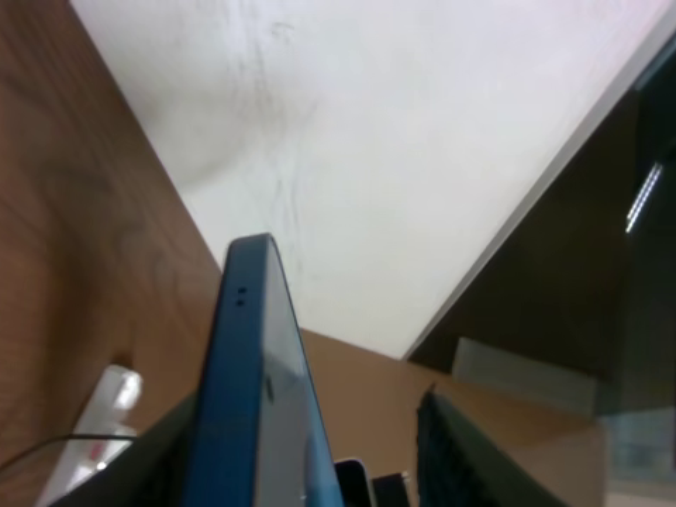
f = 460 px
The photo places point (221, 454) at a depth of 7.7 cm.
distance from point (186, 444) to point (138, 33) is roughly 33.5 cm
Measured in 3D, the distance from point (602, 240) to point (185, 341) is 82.2 cm.
